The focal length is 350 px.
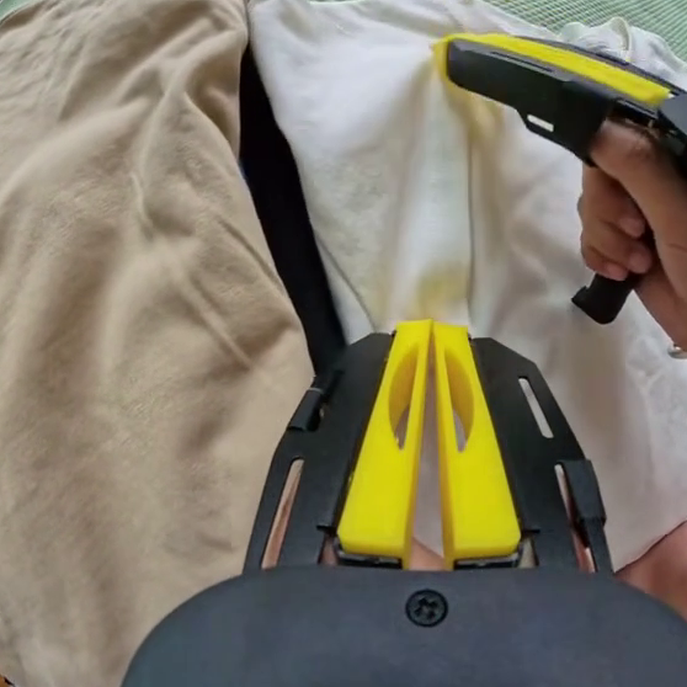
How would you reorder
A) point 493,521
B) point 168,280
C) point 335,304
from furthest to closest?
point 335,304 > point 168,280 > point 493,521

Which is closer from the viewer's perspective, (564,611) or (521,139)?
(564,611)

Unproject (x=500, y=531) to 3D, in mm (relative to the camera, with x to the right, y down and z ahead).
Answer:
(30, 38, 59)

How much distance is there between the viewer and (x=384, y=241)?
21.2cm

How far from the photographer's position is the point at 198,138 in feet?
0.439

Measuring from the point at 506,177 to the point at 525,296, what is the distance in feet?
0.285

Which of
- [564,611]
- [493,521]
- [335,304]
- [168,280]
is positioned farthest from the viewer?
[335,304]

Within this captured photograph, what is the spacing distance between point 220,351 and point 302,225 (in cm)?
8.8

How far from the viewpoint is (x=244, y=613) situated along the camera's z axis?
0.159ft

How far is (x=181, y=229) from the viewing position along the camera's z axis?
0.133 metres

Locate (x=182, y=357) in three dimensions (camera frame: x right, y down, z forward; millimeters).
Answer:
(-65, 5, 134)

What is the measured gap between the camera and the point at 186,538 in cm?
13.5

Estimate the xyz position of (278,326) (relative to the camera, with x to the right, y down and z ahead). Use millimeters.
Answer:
(-26, -7, 140)

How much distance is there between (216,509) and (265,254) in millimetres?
108

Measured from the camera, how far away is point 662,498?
22.0 centimetres

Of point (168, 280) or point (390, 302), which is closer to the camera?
point (168, 280)

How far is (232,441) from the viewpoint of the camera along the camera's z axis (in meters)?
0.137

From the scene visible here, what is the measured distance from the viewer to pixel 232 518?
0.448ft

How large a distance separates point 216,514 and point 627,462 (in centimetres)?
30.8

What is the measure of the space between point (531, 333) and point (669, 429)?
183 millimetres

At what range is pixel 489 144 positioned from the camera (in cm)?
20.8

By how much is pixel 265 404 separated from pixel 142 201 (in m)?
0.100

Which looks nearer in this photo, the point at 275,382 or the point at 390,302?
the point at 275,382
